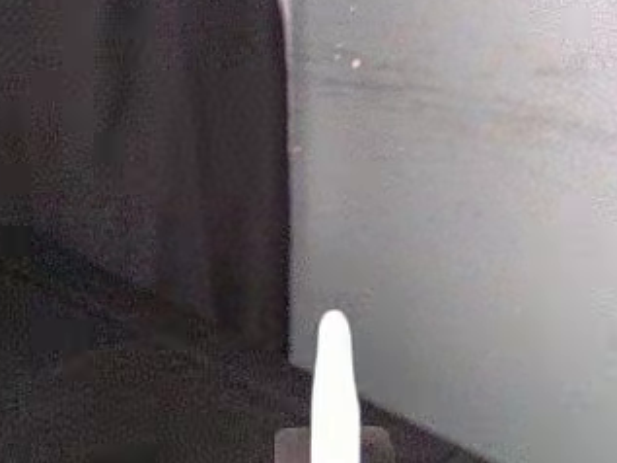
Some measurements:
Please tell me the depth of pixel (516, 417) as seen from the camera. It's roughly 821 millimeters from the lens.
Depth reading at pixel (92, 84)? 834 millimeters or so.
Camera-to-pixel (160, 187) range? Looks like 903 millimeters.
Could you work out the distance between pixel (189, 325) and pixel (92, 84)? ~345 millimeters
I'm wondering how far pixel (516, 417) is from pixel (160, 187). My estimate is 468 millimeters.
